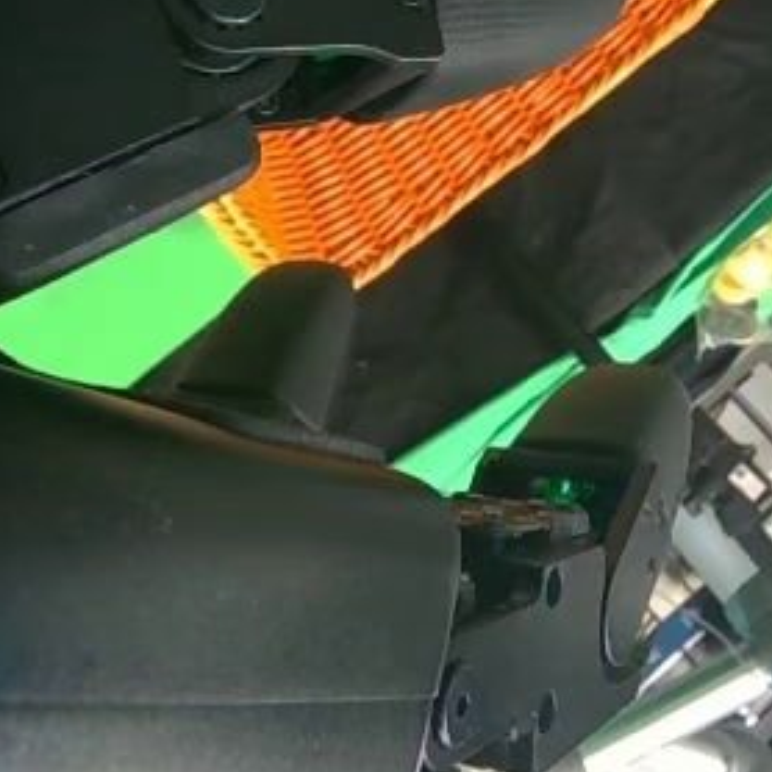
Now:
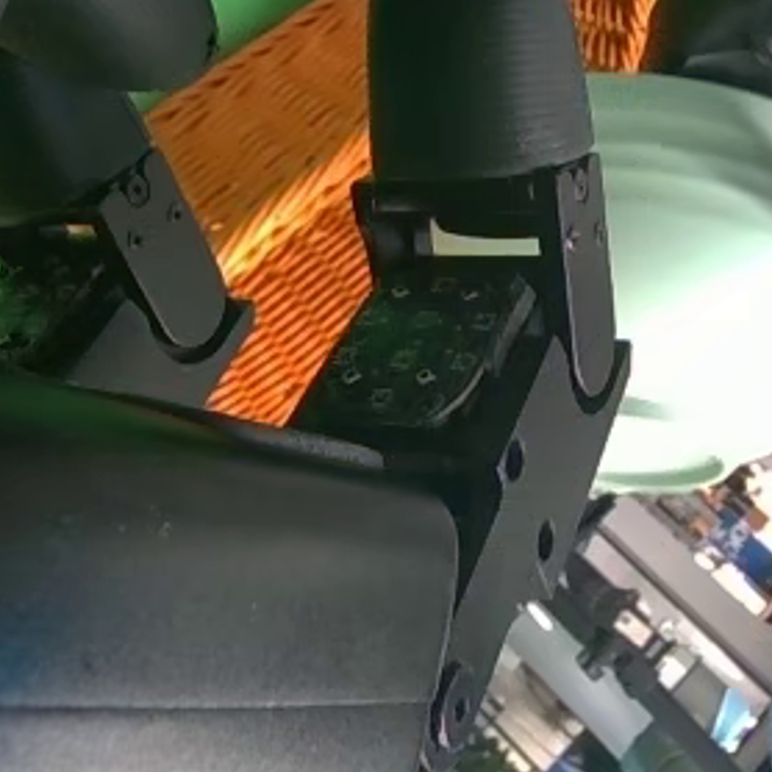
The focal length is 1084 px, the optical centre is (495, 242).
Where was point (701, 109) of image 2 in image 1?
moved
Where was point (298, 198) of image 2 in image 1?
out of view
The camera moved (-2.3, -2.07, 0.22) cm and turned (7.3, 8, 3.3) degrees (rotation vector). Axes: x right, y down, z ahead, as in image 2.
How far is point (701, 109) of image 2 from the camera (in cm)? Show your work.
In image 1: it moved, so can't triangulate
Depth ≈ 36.7 cm
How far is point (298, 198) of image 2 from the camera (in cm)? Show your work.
In image 1: out of view, so can't triangulate
Depth ≈ 36.1 cm
